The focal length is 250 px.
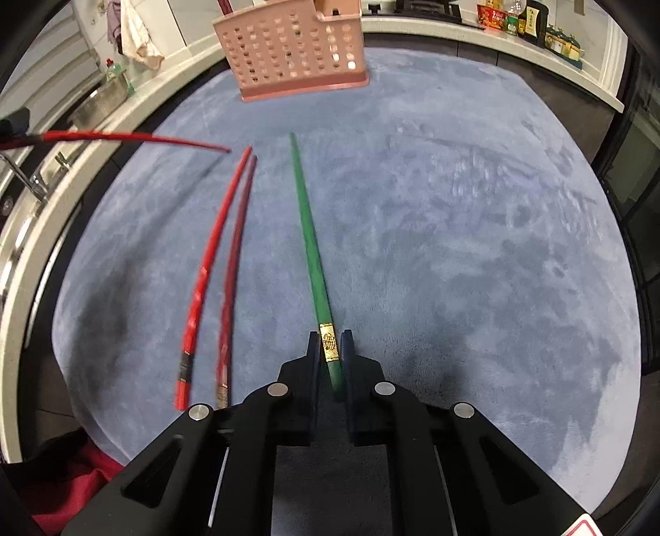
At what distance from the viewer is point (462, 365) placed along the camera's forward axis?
0.387ft

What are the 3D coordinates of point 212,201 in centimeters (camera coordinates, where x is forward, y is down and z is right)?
(20.2, -6.7, -10.5)

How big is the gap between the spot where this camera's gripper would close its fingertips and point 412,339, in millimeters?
42

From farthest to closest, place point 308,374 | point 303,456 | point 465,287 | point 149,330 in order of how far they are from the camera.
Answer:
point 149,330 > point 465,287 > point 303,456 > point 308,374

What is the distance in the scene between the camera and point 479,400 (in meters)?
0.108

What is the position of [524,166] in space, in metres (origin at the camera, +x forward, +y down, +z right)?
(0.170, -0.103, 0.179)

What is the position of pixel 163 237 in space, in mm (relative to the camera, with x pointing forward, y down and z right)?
(197, -37, -154)

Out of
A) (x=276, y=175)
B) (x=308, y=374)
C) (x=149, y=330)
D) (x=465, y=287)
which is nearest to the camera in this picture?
(x=308, y=374)

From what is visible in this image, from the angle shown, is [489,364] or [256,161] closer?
[489,364]

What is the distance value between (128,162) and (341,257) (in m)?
0.436

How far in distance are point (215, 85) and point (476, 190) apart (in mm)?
532

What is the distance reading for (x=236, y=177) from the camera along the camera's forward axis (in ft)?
0.680

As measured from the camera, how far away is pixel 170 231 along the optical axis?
0.198 m

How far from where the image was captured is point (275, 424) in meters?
0.062

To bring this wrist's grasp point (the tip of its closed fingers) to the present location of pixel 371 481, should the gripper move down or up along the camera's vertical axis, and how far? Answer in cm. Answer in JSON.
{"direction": "down", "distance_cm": 6.8}

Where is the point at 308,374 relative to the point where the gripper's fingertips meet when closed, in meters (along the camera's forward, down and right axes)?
(-0.046, -0.003, -0.009)

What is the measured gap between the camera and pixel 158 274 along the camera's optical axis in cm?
17.9

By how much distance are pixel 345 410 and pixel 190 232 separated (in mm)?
181

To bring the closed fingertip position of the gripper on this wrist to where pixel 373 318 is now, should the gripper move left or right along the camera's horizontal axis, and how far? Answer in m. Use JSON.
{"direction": "right", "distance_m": 0.022}

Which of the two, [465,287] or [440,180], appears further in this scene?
[440,180]

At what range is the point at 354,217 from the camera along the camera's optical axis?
17.0cm

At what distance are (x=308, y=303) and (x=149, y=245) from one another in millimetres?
174

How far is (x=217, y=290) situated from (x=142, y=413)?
116 mm

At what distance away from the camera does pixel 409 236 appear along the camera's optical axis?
0.514ft

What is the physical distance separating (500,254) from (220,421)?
0.566ft

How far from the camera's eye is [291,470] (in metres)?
0.107

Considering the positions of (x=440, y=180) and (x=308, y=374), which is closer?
(x=308, y=374)
